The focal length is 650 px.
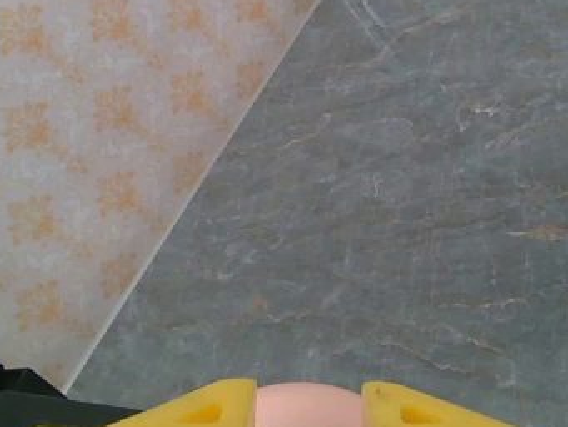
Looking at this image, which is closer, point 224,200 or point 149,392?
point 149,392

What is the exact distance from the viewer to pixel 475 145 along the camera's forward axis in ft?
1.634

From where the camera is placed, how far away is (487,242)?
17.57 inches

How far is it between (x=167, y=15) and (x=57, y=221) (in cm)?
25.7

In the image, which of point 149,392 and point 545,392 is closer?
point 545,392

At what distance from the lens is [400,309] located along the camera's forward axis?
18.21 inches

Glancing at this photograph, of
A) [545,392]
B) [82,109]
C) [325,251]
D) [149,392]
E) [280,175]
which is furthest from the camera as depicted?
[82,109]

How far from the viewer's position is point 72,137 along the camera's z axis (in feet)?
2.266

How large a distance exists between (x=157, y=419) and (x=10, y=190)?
638 millimetres

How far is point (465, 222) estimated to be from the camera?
0.467 meters

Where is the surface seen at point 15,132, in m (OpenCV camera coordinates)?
(-0.266, -0.081, 0.654)

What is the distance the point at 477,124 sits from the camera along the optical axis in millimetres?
508

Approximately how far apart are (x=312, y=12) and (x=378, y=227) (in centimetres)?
35.3

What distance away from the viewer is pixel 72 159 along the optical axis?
27.38 inches

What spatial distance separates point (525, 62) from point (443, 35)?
0.331 feet

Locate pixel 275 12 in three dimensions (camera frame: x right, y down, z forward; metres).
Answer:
(-0.010, -0.259, 0.825)

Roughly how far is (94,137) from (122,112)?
42mm

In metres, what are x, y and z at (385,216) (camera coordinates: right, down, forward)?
(0.081, 0.002, 0.517)

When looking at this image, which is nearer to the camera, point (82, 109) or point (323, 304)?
point (323, 304)

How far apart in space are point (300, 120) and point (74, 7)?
26.1 centimetres

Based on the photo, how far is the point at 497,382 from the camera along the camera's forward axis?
39.2 cm

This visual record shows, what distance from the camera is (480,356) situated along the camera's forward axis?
407mm

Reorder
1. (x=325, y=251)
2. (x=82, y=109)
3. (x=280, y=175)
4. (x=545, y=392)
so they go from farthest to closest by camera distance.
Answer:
1. (x=82, y=109)
2. (x=280, y=175)
3. (x=325, y=251)
4. (x=545, y=392)
